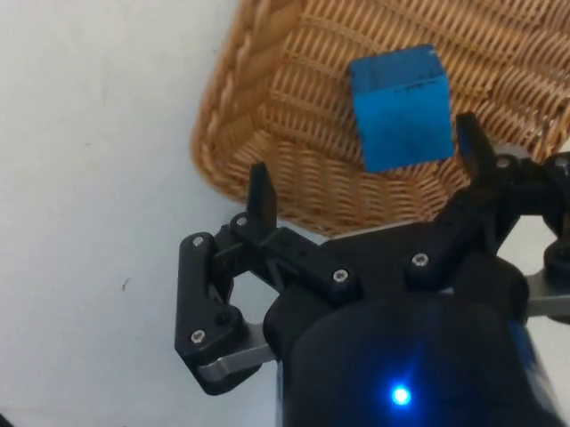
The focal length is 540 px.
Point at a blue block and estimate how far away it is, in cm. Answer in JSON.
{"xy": [401, 108], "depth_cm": 28.9}
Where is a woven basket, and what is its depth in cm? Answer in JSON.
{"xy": [249, 98], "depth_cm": 32.7}
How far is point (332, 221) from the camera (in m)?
0.34
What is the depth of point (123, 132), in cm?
37.9
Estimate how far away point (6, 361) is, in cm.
53.2
